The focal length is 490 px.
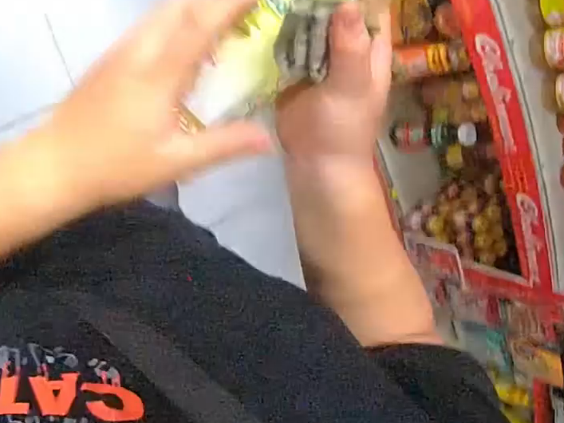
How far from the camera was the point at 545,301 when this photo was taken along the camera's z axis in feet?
2.512

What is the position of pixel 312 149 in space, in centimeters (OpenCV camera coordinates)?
(1.8, -3.7, 29.3)

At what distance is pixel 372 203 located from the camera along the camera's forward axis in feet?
1.024

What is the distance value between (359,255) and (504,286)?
2.086 feet

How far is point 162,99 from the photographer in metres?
0.238

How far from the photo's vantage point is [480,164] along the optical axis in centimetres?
107.1

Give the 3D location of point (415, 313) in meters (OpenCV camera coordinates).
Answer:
(0.108, 0.087, 0.387)

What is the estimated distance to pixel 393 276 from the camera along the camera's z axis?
0.350 meters

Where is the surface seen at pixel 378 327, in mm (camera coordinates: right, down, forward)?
(74, 91, 368)

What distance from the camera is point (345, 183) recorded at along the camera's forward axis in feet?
0.976

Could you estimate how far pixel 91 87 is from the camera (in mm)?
230

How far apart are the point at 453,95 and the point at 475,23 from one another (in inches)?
14.73

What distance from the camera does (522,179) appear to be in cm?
70.3

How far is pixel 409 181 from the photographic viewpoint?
103.4 centimetres
